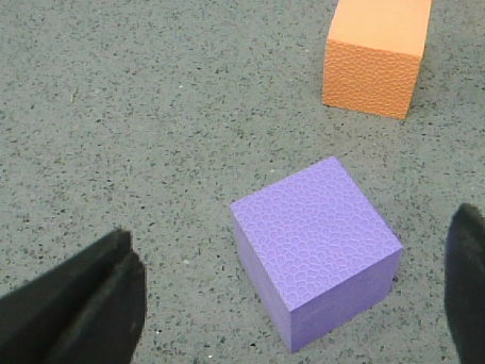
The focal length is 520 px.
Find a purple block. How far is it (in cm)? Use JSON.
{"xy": [319, 252], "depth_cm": 23.4}
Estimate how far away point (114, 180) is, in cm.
32.6
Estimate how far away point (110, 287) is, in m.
0.091
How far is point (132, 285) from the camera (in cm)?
9.9
